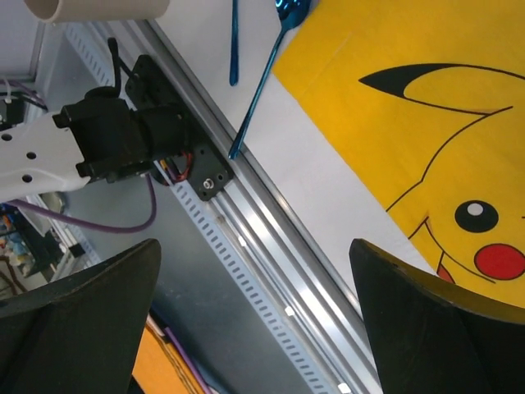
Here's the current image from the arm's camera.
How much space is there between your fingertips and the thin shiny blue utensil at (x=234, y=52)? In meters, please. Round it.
Roughly 0.26 m.

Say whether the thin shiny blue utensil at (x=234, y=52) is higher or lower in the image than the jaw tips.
Higher.

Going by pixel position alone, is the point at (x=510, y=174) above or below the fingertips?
Above.

